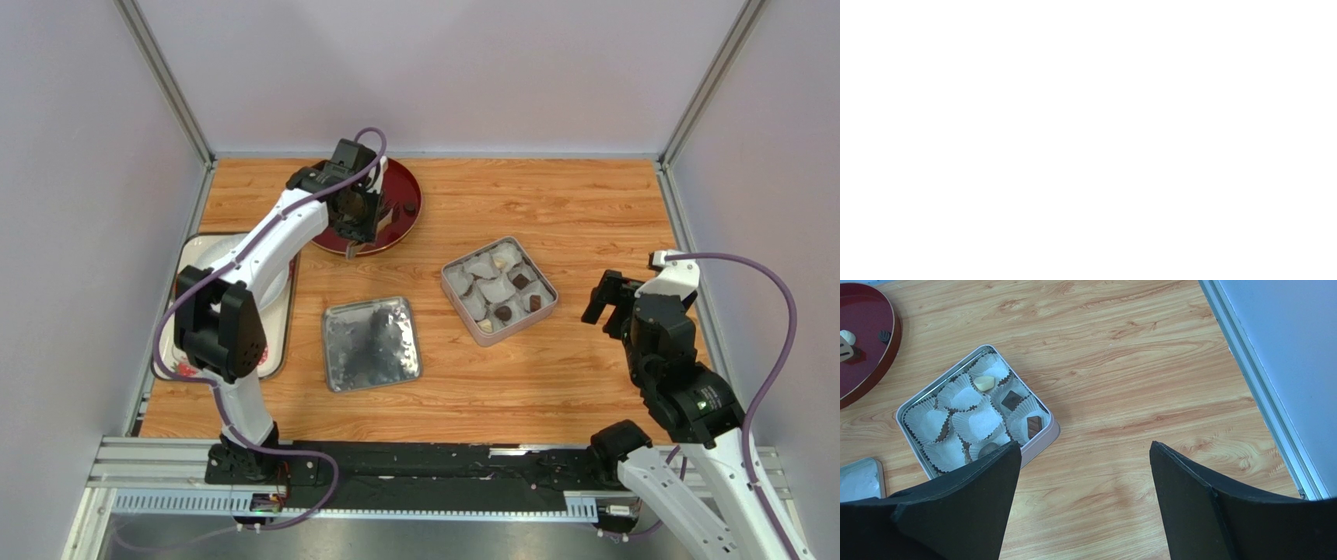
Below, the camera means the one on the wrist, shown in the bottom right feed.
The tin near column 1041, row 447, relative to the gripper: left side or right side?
left
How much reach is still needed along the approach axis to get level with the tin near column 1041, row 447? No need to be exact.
12 centimeters
